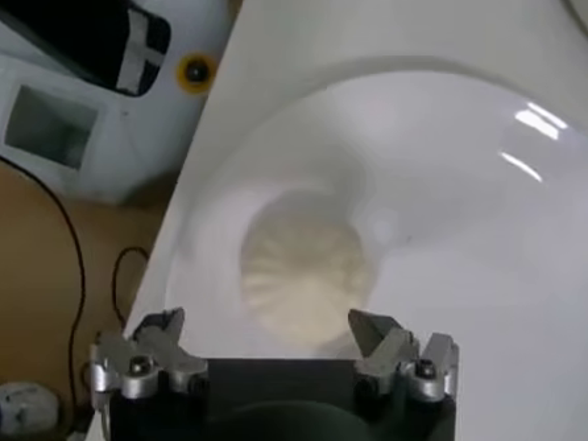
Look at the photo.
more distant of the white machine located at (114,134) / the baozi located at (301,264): white machine
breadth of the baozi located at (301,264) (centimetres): 7.7
